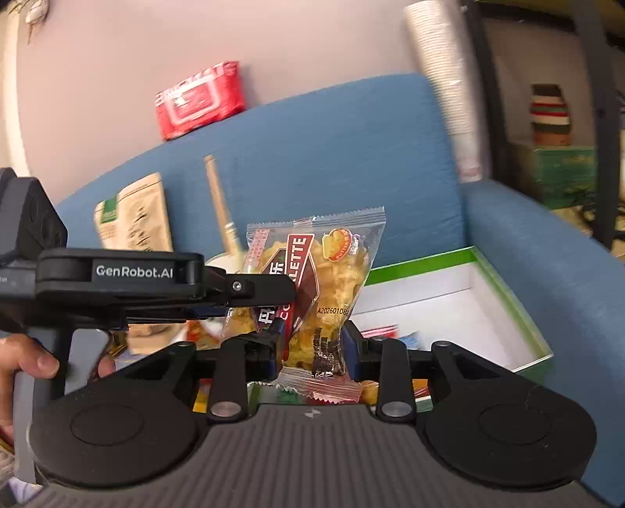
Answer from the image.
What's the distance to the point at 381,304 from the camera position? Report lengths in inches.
16.1 in
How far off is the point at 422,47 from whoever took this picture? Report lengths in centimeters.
34.7 cm
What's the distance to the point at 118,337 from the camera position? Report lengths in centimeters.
45.2 cm
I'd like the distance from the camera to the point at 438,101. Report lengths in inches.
14.3 in
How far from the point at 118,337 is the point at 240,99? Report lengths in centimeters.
49.1 cm
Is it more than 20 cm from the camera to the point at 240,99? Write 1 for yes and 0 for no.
1
